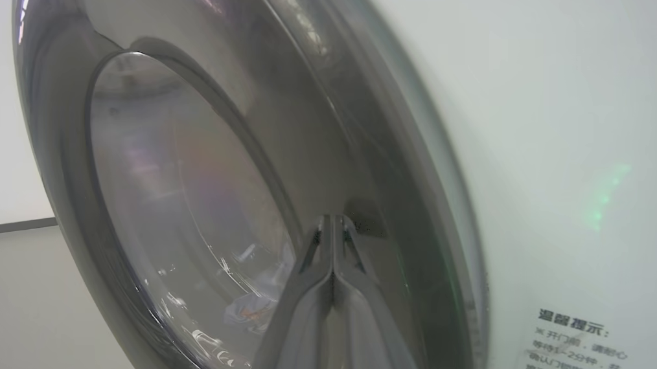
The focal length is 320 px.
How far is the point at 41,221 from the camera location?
151.7cm

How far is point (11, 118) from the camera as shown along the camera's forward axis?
1.363 m

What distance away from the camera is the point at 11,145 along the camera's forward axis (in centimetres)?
139.3

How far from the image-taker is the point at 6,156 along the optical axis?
139.9 centimetres

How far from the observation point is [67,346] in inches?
31.37
